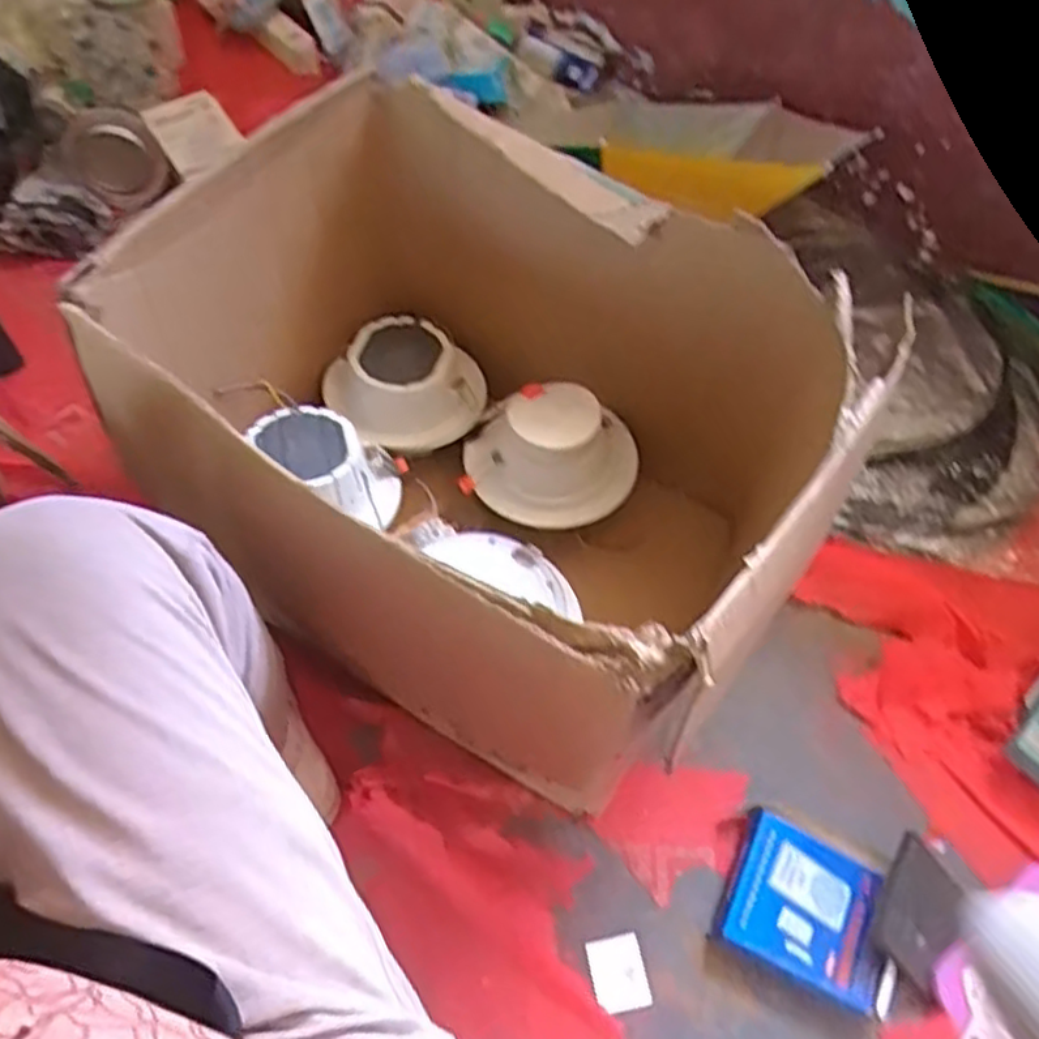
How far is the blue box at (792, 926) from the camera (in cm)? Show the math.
Edge pixels: (722, 898), (892, 992)
Physical size ≈ 17.1 cm
Size in pixels = √((892 − 722)² + (992 − 898)²) = 194 px
Focal length ≈ 860 px
Depth = focal length × physical size / size in pixels = 860 × 17.1 / 194 = 75.8 cm
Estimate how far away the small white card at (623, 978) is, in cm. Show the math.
Edge pixels: (610, 936), (627, 1012)
Physical size ≈ 6.6 cm
Size in pixels = √((627 − 610)² + (1012 − 936)²) = 78 px
Depth = focal length × physical size / size in pixels = 860 × 6.6 / 78 = 72.8 cm
